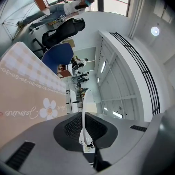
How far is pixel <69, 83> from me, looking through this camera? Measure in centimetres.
313.3 cm
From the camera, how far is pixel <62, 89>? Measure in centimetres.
54.3 cm
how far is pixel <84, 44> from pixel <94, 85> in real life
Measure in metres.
3.419 m
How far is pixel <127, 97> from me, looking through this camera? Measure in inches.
68.3 in
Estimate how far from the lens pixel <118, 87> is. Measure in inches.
99.1 in
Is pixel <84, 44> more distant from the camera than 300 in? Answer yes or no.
no
